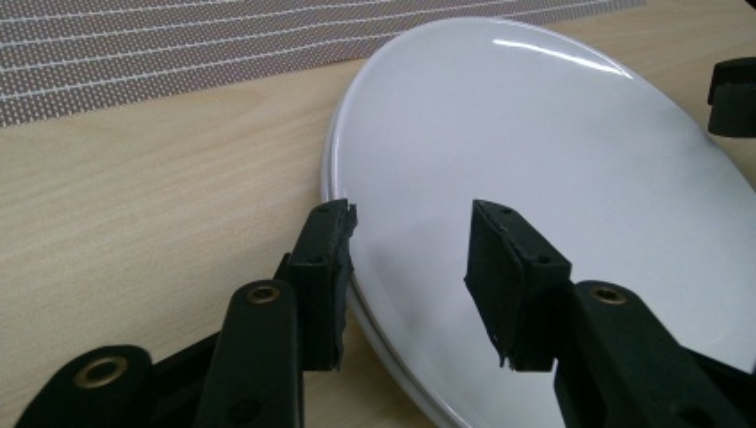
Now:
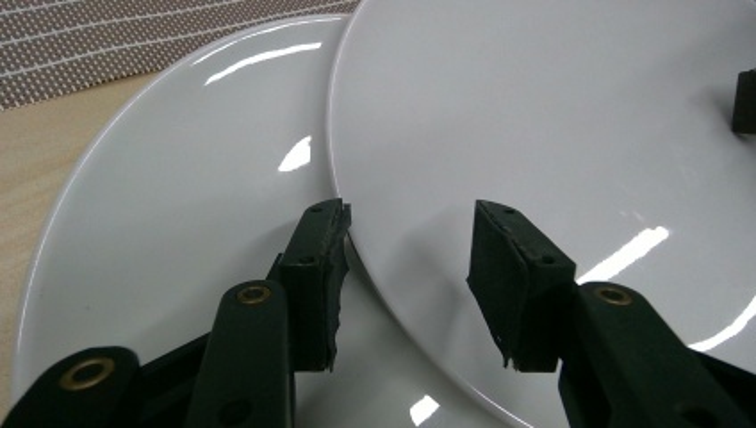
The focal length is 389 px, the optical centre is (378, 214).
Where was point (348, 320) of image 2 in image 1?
hidden
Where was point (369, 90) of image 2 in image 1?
[505, 81]
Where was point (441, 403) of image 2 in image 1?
hidden
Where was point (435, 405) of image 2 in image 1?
hidden
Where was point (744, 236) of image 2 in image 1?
out of view
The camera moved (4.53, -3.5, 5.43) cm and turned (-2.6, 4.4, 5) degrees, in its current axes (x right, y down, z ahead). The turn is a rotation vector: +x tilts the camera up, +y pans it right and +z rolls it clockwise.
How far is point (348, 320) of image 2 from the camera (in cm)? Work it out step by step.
Same point in image 1: hidden, so can't triangulate
Estimated depth ≈ 9.6 cm
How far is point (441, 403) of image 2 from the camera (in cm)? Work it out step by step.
Same point in image 1: hidden, so can't triangulate
Estimated depth ≈ 8.9 cm
